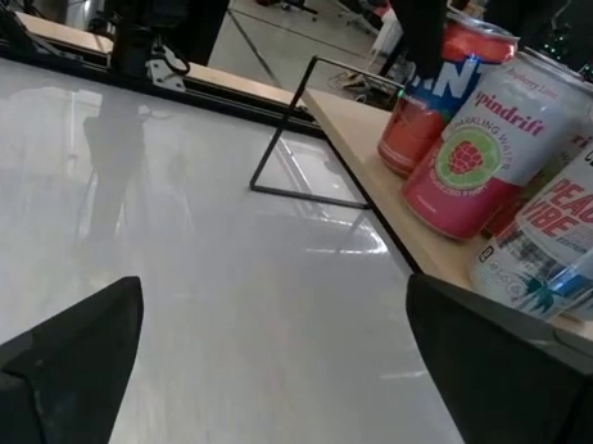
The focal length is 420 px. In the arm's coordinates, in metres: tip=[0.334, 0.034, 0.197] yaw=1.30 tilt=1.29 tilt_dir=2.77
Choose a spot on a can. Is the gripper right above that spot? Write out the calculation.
Can: at (479, 45)
Going straight down, the gripper lands: below the picture
Error right in the picture ≈ 0.150 m
Error up in the picture ≈ 0.243 m
Picture right, in the arm's axes = (cos(yaw), sin(yaw)) = (cos(1.30), sin(1.30)) = (0.267, 0.964)
Picture up, in the arm's axes = (-sin(yaw), cos(yaw)) = (-0.964, 0.267)
Move = error right × picture right + error up × picture up = 0.150 × (0.267, 0.964) + 0.243 × (-0.964, 0.267) = (-0.194, 0.209) m
Target = tip + move = (0.334, 0.034) + (-0.194, 0.209) = (0.140, 0.243) m
Distance to move = √((-0.194)² + 0.209²) = 0.285 m
Lined up (within 0.02 m)? 0.285 ≥ 0.02, so no
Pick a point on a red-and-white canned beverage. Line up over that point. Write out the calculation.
Red-and-white canned beverage: at (515, 121)
Going straight down, the gripper lands: below the picture
Error right in the picture ≈ 0.156 m
Error up in the picture ≈ 0.168 m
Picture right, in the arm's axes = (cos(yaw), sin(yaw)) = (cos(1.30), sin(1.30)) = (0.267, 0.964)
Picture up, in the arm's axes = (-sin(yaw), cos(yaw)) = (-0.964, 0.267)
Move = error right × picture right + error up × picture up = 0.156 × (0.267, 0.964) + 0.168 × (-0.964, 0.267) = (-0.120, 0.195) m
Target = tip + move = (0.334, 0.034) + (-0.120, 0.195) = (0.214, 0.229) m
Distance to move = √((-0.120)² + 0.195²) = 0.229 m
Already lined up (within 0.02 m)? 0.229 ≥ 0.02, so no
